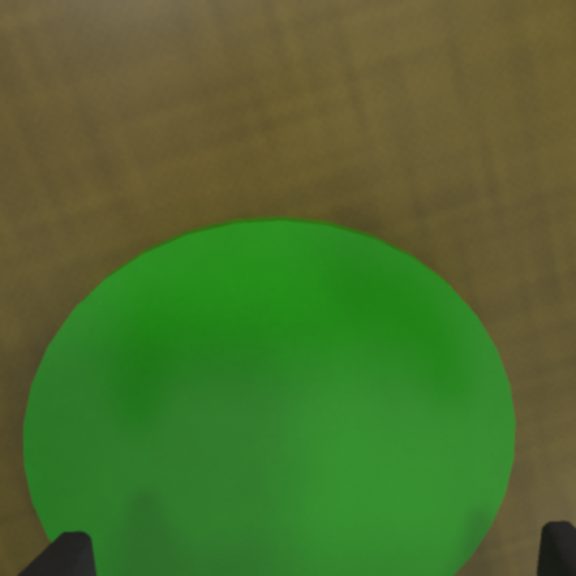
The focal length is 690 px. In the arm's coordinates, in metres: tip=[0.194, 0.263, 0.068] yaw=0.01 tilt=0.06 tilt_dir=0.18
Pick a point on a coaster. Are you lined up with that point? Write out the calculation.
Coaster: at (271, 429)
Going straight down, the gripper lands at: (309, 461)
Error right in the picture ≈ -0.007 m
Error up in the picture ≈ 0.008 m
Picture right, in the arm's axes = (cos(yaw), sin(yaw)) = (cos(0.01), sin(0.01)) = (1.000, 0.010)
Picture up, in the arm's axes = (-sin(yaw), cos(yaw)) = (-0.010, 1.000)
Move = error right · picture right + error up · picture up = -0.007 · (1.000, 0.010) + 0.008 · (-0.010, 1.000) = (-0.007, 0.008) m
Target = tip + move = (0.194, 0.263) + (-0.007, 0.008) = (0.187, 0.271) m
Length of the move = √((-0.007)² + 0.008²) = 0.011 m
Lined up (within 0.02 m)? 0.011 < 0.02, so yes
